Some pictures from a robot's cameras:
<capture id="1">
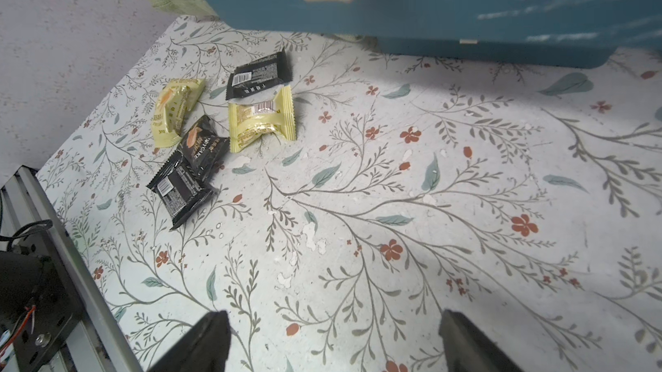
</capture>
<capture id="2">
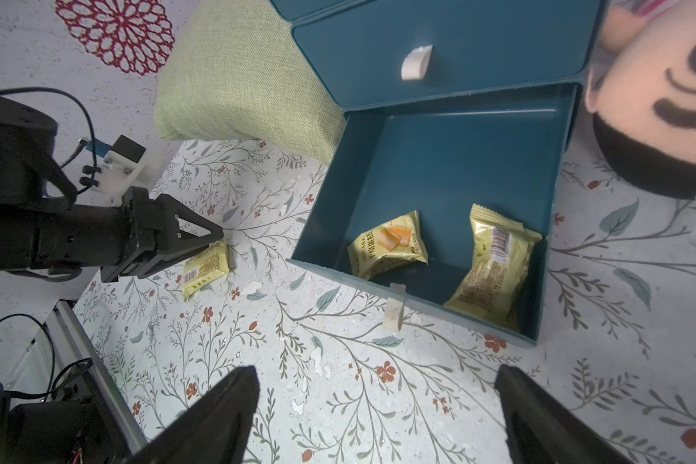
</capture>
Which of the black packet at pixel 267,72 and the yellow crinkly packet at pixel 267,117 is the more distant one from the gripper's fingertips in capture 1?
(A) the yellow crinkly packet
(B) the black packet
B
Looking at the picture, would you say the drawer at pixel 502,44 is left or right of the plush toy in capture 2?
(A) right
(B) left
B
